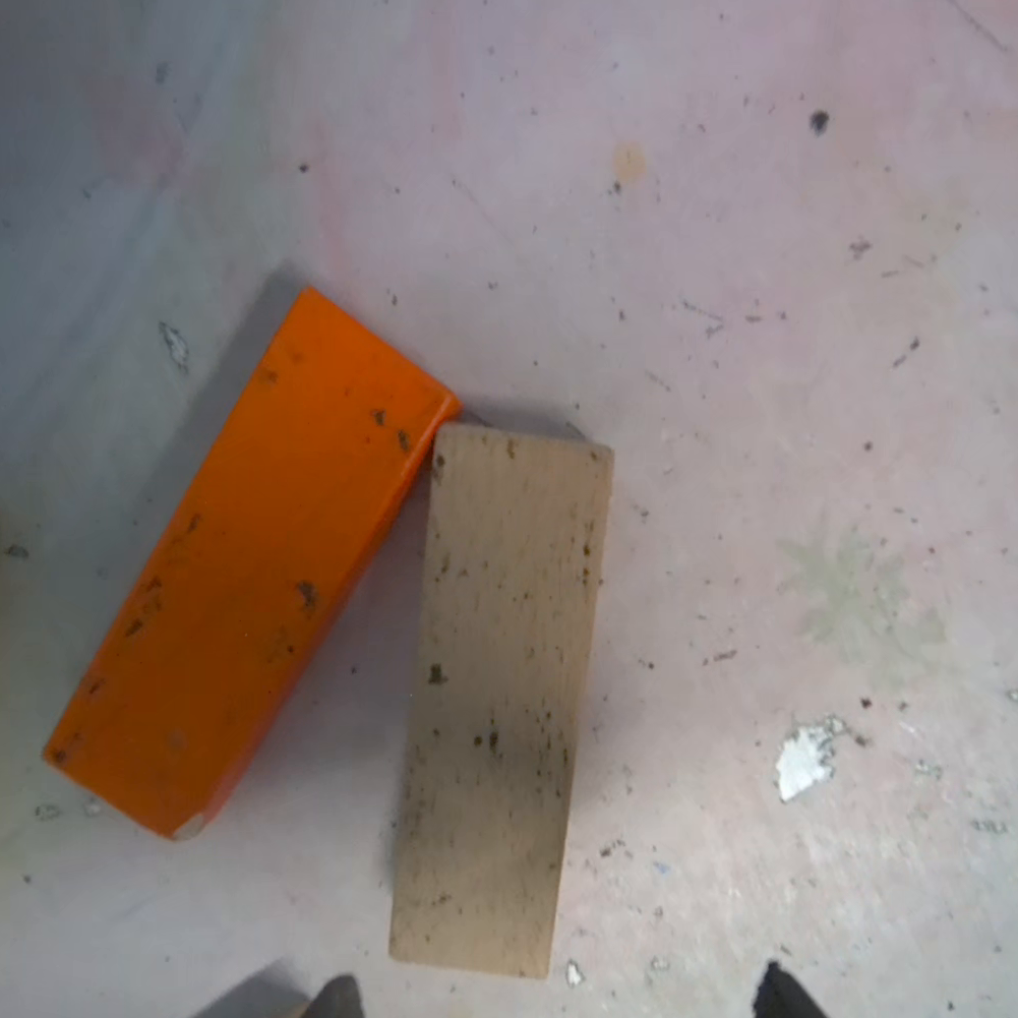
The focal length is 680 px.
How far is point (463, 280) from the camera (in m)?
0.118
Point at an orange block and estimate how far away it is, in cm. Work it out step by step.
Pixel: (278, 527)
Endpoints: (114, 806), (384, 342)
Size in the image = sqrt((384 - 114)^2 + (806 - 342)^2) = 537 px
Real size ≈ 8.7 cm
Depth = focal length * real size / size in the image = 680 * 8.7 / 537 = 11.0 cm
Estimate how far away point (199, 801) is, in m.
0.118
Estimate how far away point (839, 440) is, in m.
0.121
